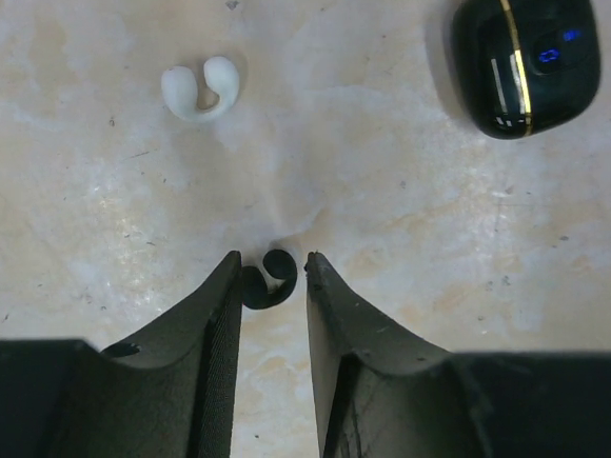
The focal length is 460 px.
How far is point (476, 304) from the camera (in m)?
0.193
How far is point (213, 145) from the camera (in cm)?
17.8
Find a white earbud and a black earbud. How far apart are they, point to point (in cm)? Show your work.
White earbud: at (222, 76), depth ~ 16.1 cm
Black earbud: at (259, 297), depth ~ 19.0 cm
Offset in the image plane ~ 8.5 cm
Depth offset = 19.0 - 16.1 = 2.9 cm
Straight-line distance = sqrt(offset in the image plane**2 + depth offset**2) = sqrt(8.5**2 + 2.9**2) = 9.0 cm
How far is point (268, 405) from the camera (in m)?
0.209
